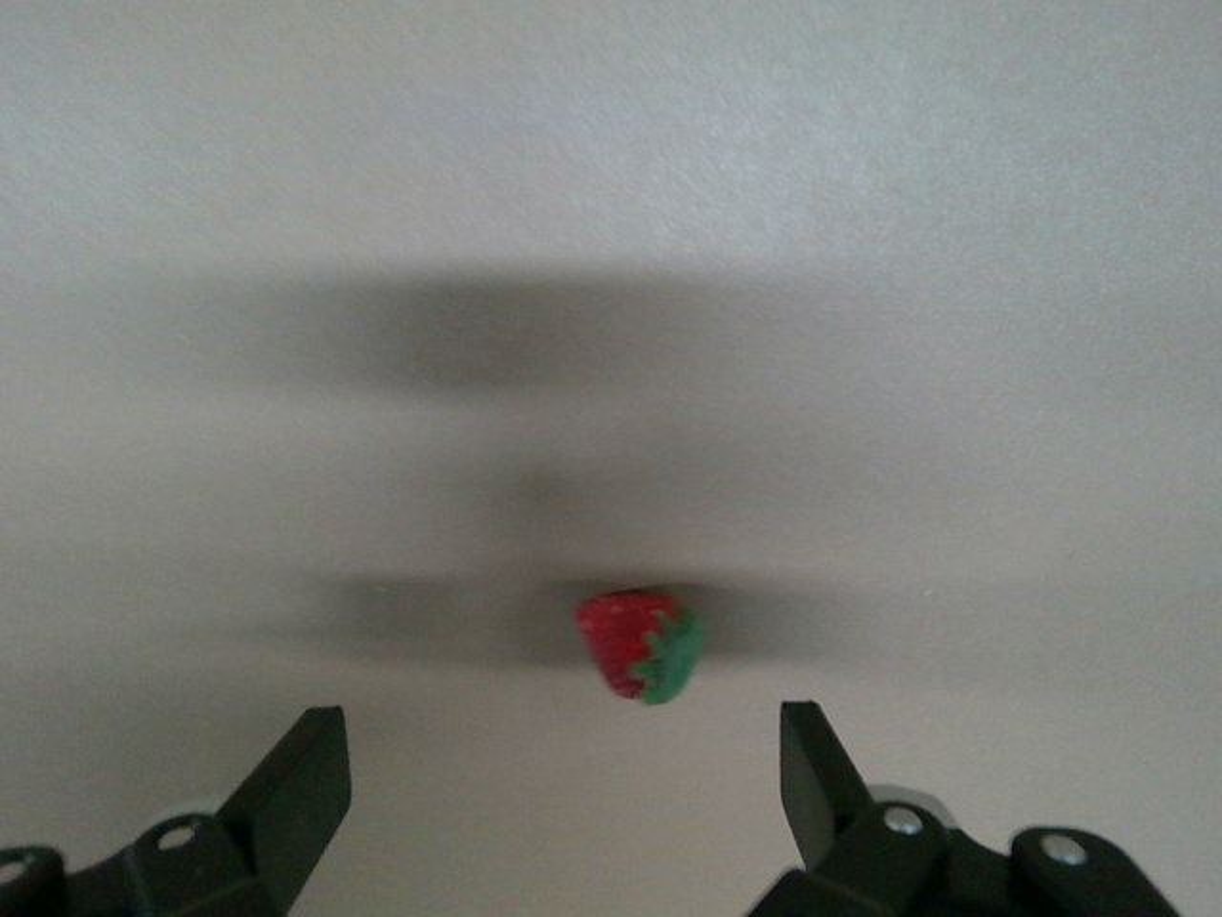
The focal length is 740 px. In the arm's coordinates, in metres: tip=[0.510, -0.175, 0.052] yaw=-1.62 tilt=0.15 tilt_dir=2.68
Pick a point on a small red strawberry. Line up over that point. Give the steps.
Small red strawberry: at (642, 639)
Spot straight below the gripper: (588, 620)
Error right in the picture ≈ 0.016 m
Error up in the picture ≈ -0.002 m
Picture right, in the arm's axes = (cos(yaw), sin(yaw)) = (cos(-1.62), sin(-1.62)) = (-0.049, -0.999)
Picture up, in the arm's axes = (-sin(yaw), cos(yaw)) = (0.999, -0.049)
Move = error right · picture right + error up · picture up = 0.016 · (-0.049, -0.999) + (-0.002) · (0.999, -0.049) = (-0.003, -0.016) m
Goal = tip + move = (0.510, -0.175) + (-0.003, -0.016) = (0.507, -0.191) m
Length of the move = √((-0.003)² + (-0.016)²) = 0.016 m
Lined up before the move (within 0.02 m)? 0.016 < 0.02, so yes
